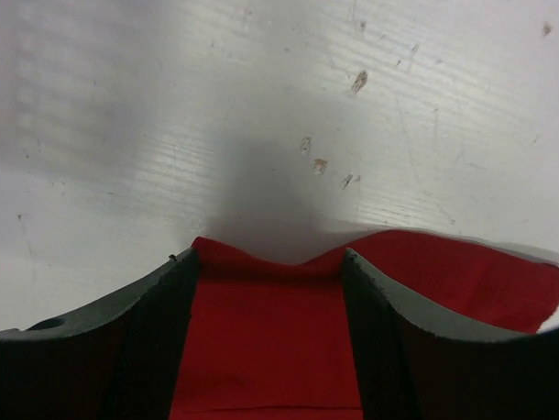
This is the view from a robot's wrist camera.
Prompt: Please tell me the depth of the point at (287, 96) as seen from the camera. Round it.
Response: approx. 0.14 m

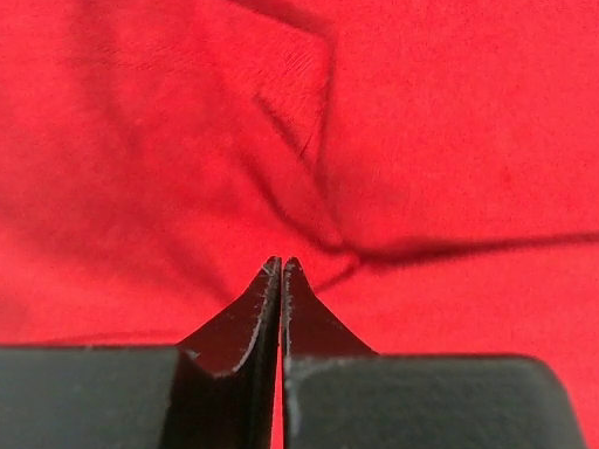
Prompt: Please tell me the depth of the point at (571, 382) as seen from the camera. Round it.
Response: approx. 0.21 m

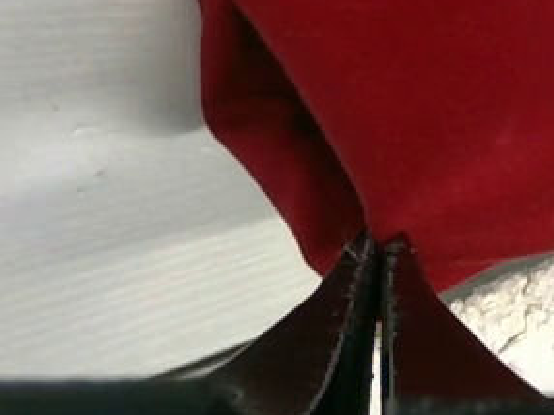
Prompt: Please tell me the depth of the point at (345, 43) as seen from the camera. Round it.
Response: approx. 0.20 m

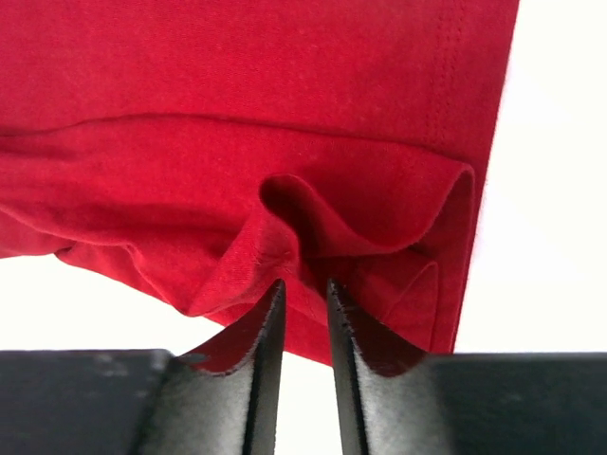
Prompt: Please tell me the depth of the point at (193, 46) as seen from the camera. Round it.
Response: approx. 0.17 m

